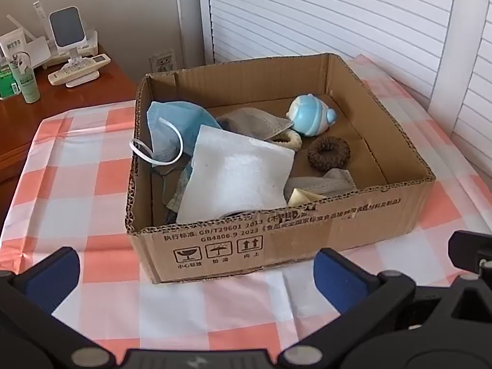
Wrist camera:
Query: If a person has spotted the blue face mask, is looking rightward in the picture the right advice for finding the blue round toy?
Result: Yes.
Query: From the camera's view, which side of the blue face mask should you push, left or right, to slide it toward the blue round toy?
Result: Left.
